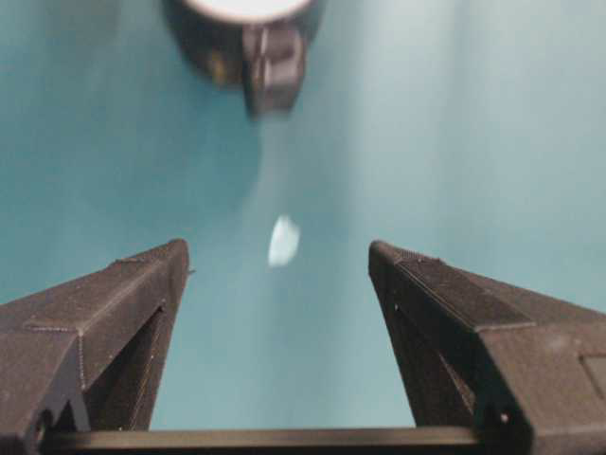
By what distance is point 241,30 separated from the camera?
203mm

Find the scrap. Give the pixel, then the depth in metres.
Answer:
(281,241), 0.265 metres

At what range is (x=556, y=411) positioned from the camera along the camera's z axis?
7.2 centimetres

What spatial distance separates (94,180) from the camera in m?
0.262

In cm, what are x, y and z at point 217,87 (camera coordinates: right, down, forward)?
(-3.4, -6.2, 27.5)

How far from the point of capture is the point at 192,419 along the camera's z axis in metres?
0.246

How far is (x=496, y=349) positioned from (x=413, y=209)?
18.6 cm

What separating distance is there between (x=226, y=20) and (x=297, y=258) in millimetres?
108

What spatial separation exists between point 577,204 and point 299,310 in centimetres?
14.1

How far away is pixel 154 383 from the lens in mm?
138

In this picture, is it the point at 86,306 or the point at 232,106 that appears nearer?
the point at 86,306

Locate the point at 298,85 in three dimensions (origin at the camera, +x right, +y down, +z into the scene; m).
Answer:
(0.002, -0.050, 0.217)

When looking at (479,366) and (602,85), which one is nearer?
(479,366)

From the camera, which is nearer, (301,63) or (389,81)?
(301,63)

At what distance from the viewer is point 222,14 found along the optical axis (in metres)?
0.196

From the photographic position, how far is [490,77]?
0.954 ft

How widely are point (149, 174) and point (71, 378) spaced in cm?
18.1

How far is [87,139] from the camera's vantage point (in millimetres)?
265
